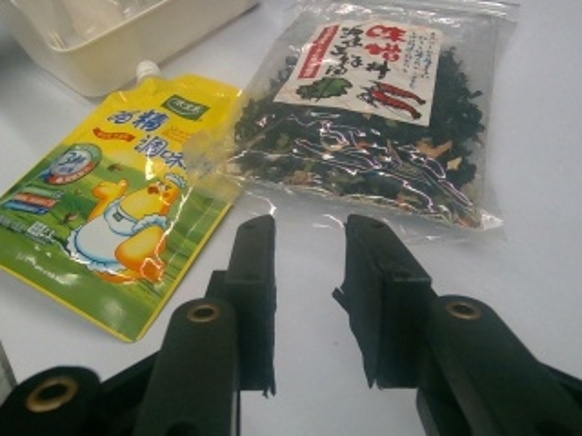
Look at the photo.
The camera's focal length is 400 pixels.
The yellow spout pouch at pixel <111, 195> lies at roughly 9.5 in from the camera.
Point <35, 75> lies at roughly 14.8 in from the camera.
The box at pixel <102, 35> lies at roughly 11.8 in from the camera.
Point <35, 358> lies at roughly 8.0 in from the camera.
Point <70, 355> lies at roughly 8.0 in from the camera.
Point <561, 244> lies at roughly 8.4 in from the camera.
